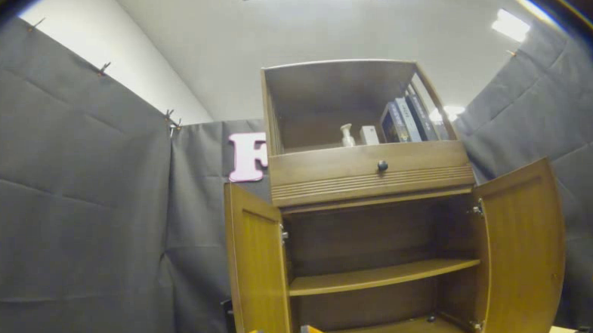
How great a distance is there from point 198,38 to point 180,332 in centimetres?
314.7

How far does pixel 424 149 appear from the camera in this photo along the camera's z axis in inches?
27.65

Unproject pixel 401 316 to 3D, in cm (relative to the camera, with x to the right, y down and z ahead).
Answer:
(47.2, 69.1, 76.7)

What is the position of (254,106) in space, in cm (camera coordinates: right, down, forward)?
(-60.7, -104.9, 355.1)

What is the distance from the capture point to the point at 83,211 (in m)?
0.705

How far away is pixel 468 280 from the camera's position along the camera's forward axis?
23.35 inches

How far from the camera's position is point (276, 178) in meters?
0.702

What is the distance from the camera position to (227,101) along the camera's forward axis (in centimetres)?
338.6

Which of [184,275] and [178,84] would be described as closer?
[184,275]

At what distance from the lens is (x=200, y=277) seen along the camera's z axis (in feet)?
3.665

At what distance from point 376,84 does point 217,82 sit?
2560mm

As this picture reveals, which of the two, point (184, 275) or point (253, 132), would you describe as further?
point (253, 132)

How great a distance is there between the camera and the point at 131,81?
64.70 inches

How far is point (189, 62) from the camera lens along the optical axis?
8.564ft

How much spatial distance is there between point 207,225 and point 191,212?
0.136 m

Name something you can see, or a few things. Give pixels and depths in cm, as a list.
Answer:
- brown wooden double-door shoe cabinet [369, 252]: 89.1 cm
- small white bottle [347, 134]: 109.7 cm
- small dark round knob [381, 166]: 67.3 cm

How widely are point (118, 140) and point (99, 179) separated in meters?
0.310

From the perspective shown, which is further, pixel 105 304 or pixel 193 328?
pixel 193 328
